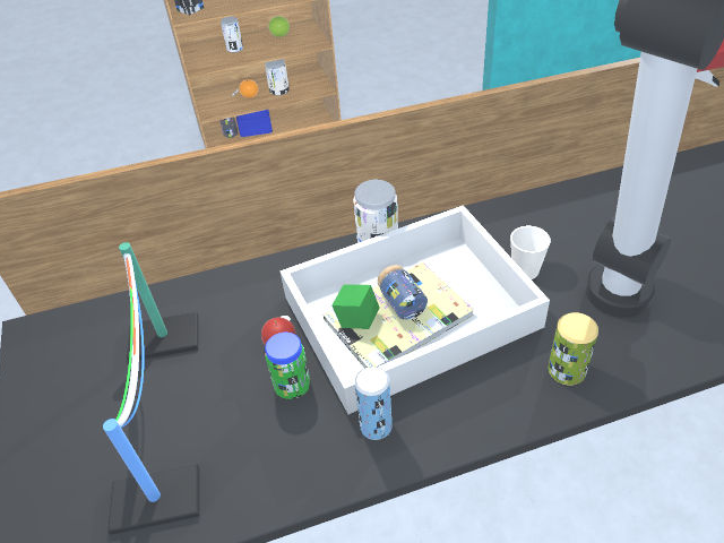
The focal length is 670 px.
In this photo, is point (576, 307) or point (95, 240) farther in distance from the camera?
point (95, 240)

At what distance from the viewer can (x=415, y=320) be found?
1238 millimetres

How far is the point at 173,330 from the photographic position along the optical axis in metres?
1.266

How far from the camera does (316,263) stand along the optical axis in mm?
1282

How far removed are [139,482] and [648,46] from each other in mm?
903

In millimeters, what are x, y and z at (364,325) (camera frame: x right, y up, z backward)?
(5, -97, -1206)

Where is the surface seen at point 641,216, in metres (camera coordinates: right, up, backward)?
(0.451, 0.088, -1.056)

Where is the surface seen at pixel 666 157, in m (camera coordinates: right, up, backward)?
(0.442, 0.165, -0.948)

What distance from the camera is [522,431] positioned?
1082mm

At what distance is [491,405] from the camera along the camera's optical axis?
1.121 m

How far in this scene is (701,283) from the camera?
1280 mm

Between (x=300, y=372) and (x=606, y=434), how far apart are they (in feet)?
3.716

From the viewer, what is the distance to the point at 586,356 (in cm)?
108.1

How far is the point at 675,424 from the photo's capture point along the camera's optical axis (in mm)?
1870

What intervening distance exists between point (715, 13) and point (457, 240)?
736 mm

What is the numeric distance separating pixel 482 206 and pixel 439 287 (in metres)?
0.286

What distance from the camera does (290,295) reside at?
4.144 feet

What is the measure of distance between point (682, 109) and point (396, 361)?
57.2 cm

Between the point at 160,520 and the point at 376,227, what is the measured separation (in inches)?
25.10
